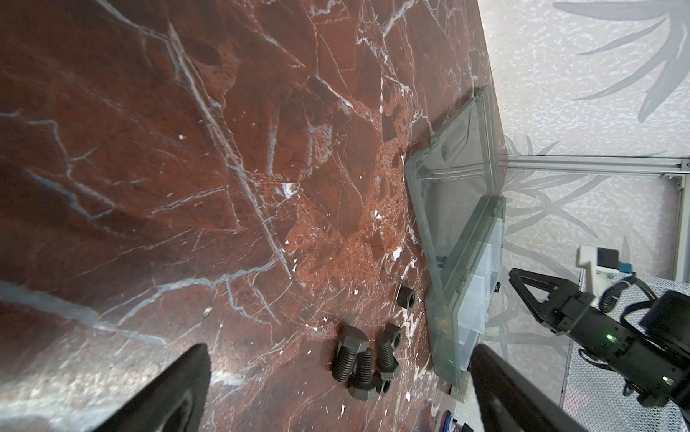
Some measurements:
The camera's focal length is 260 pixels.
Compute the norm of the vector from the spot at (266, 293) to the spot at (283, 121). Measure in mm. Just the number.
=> 103
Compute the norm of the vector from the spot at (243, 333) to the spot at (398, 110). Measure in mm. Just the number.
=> 224
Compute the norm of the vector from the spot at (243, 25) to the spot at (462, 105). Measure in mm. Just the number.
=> 352
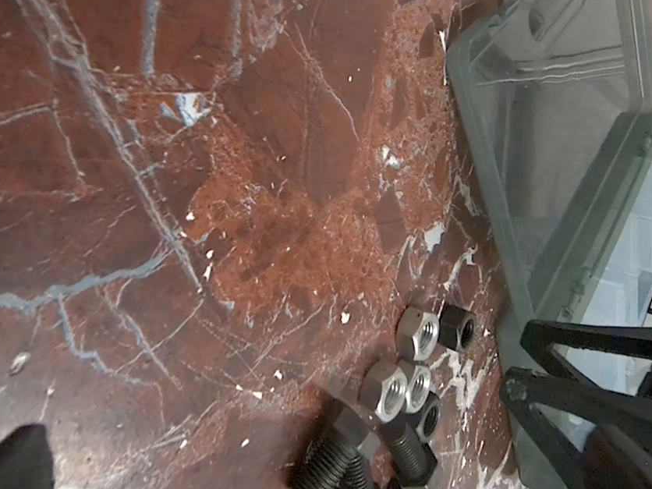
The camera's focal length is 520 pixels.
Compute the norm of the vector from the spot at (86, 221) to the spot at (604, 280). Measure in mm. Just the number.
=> 369
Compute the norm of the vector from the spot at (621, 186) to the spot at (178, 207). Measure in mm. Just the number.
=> 395
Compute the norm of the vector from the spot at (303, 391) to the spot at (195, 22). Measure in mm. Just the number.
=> 151
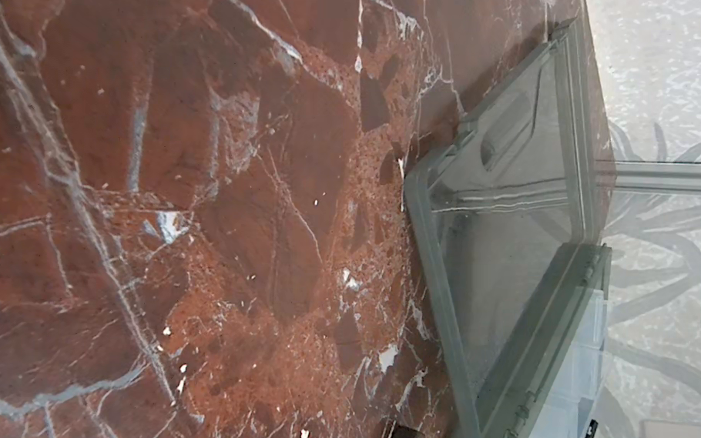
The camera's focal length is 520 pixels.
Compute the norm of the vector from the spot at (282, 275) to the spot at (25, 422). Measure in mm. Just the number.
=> 110
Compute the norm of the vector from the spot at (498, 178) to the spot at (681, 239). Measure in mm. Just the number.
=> 561
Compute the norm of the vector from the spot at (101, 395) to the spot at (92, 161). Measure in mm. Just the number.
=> 65
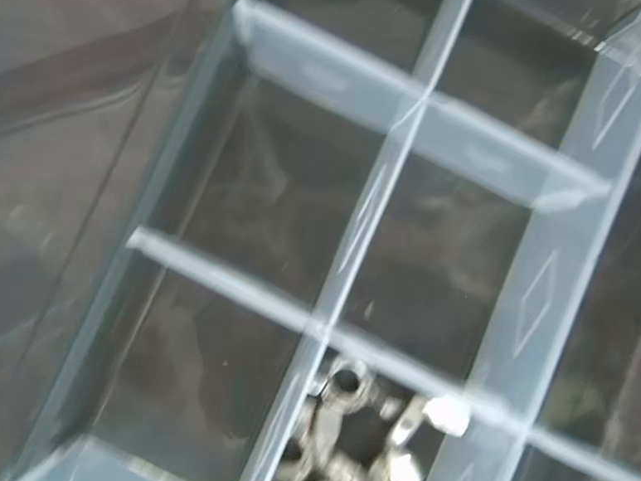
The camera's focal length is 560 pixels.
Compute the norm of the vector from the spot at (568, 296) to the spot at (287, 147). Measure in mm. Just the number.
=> 114
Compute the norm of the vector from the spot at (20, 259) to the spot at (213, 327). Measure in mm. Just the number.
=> 78
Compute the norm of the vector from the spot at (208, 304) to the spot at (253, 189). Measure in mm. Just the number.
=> 45
